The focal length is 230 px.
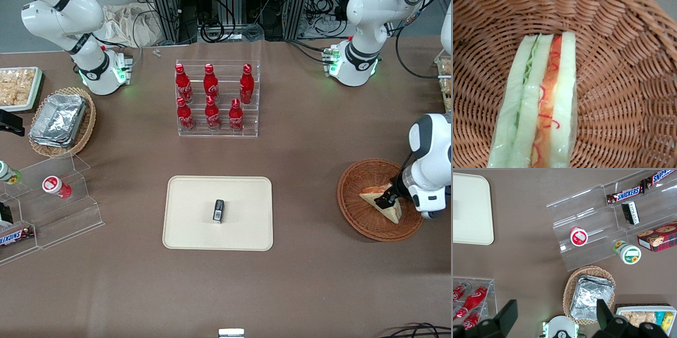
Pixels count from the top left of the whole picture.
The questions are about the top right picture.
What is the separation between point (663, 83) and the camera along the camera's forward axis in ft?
0.671

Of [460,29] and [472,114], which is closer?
[460,29]

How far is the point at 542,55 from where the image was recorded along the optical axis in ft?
0.615

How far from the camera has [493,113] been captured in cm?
23.6

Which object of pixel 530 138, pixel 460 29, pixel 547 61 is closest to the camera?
pixel 530 138

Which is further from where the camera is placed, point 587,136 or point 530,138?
point 587,136

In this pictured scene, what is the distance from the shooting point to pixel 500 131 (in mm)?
147

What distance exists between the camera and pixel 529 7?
8.39 inches

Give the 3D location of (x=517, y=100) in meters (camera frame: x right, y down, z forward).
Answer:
(-0.033, 0.011, 0.161)

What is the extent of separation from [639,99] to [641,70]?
0.031 metres

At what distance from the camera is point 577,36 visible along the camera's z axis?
0.740 ft

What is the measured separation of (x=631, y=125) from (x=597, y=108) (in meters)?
0.039

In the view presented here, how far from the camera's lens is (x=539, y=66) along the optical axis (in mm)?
180

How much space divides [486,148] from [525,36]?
0.126 m

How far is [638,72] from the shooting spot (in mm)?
224

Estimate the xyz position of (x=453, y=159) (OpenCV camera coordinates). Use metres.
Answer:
(-0.122, 0.082, 0.245)

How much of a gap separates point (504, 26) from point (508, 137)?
0.124 m
